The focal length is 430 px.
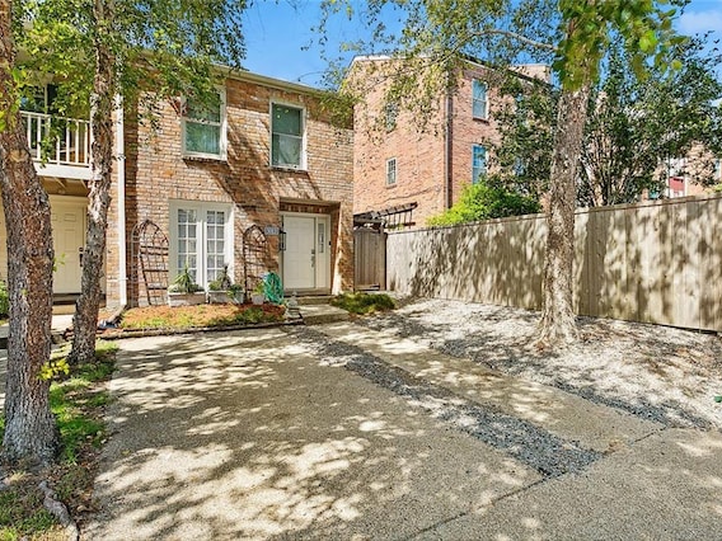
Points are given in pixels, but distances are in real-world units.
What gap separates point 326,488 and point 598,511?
150cm

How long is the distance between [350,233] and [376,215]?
4955 mm

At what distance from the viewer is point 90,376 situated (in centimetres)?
473

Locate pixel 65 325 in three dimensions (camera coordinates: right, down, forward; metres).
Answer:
(-4.96, 0.93, 7.28)

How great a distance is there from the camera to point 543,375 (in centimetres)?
486

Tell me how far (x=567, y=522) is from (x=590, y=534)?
4.5 inches

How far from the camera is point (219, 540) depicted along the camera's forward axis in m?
2.07

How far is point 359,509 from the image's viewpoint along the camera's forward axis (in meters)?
2.31

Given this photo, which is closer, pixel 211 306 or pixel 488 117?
pixel 211 306

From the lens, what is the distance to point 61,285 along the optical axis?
1051 cm

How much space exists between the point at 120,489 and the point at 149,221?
7.45 meters

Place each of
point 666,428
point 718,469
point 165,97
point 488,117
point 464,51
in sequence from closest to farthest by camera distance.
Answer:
point 718,469 < point 666,428 < point 165,97 < point 464,51 < point 488,117

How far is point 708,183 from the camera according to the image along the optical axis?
1026 centimetres

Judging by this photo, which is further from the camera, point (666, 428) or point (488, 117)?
point (488, 117)

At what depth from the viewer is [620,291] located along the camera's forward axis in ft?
22.8

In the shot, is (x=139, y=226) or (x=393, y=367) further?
(x=139, y=226)

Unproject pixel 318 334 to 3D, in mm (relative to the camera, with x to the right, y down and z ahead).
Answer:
(-739, 1120, 7475)

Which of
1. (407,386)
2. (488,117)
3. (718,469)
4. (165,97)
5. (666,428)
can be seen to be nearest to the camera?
(718,469)

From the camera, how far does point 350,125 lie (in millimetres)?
10711

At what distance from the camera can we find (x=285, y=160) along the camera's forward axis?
1052cm

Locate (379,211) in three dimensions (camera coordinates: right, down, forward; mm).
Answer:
(732, -2320, 16706)

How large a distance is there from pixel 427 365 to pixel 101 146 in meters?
4.87

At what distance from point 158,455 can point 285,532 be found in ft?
4.31
